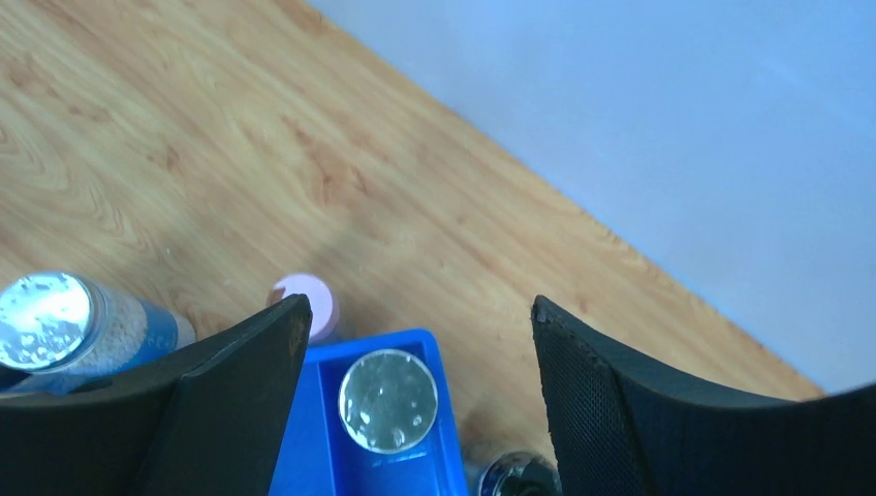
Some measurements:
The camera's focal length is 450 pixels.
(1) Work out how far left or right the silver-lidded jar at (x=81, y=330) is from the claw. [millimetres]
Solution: 197 to the left
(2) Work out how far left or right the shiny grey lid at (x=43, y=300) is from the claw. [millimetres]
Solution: 221 to the left
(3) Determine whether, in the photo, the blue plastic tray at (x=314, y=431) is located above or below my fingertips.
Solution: below
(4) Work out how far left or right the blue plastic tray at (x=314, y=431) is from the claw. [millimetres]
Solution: 97 to the left
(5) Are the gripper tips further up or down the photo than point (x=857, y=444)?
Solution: up
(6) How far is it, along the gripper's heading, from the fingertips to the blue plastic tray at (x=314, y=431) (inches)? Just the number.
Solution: 1.7
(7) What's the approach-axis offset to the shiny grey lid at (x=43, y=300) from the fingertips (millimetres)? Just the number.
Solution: 59
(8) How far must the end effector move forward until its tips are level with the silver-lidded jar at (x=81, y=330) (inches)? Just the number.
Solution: 1.7
